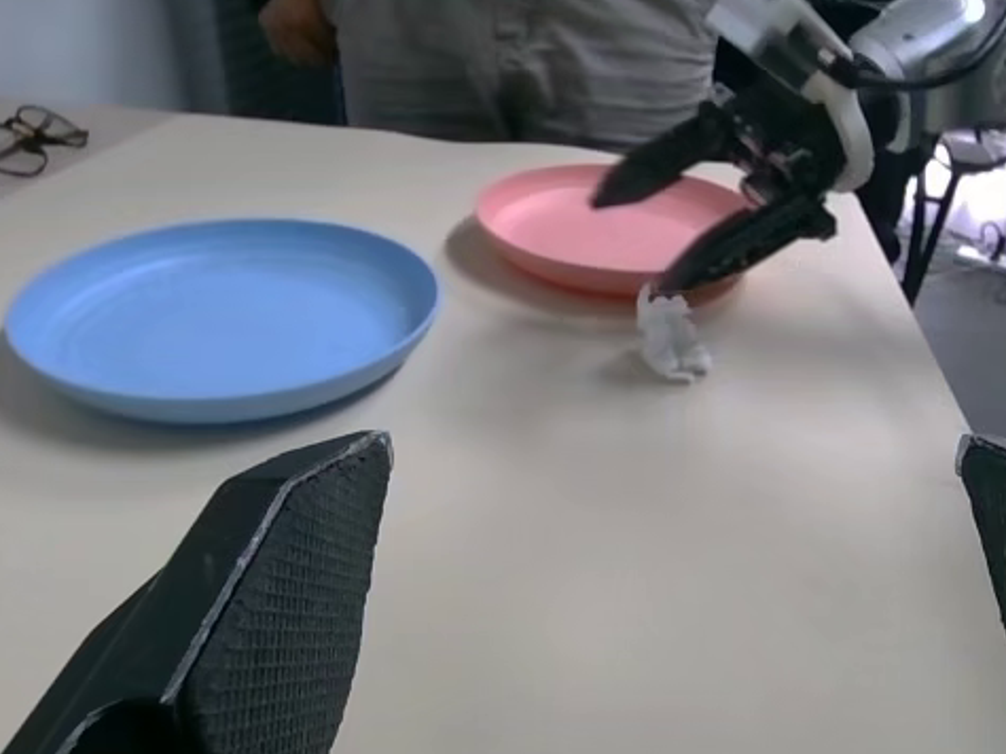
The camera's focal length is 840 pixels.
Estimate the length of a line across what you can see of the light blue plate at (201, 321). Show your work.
Actual size ~ 19.0 cm
Edge pixels: (7, 321), (430, 321)
Apparent size = 430 - 7 = 423 px
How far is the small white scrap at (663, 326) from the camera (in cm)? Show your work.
Actual size ~ 5.2 cm
Edge pixels: (647, 286), (686, 382)
Apparent size = sqrt((686 - 647)**2 + (382 - 286)**2) = 104 px
Distance = focal length * actual size / apparent size = 840 * 5.2 / 104 = 42.0 cm
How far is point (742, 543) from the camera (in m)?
0.31
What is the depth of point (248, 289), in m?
0.45
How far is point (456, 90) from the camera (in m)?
0.85
